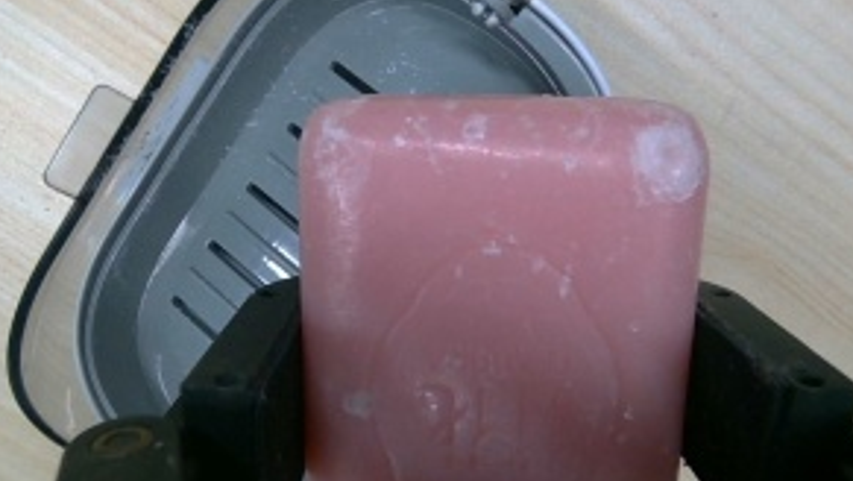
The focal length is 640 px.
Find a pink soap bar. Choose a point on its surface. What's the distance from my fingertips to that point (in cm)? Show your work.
Where the fingertips would meet: at (483, 318), depth ≈ 11.2 cm
Pink soap bar: at (505, 212), depth ≈ 7.2 cm
Forward = object depth − fingertip depth = 7.2 − 11.2 = -4.0 cm
Right of the fingertips ≈ -0.1 cm
Down from the fingertips ≈ -1.4 cm
Straight-line distance = √(forward² + right² + down²) = √((-4.0)² + (-0.1)² + (-1.4)²) = 4.2 cm
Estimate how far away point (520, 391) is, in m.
0.07
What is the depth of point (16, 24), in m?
0.17
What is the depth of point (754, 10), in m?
0.16
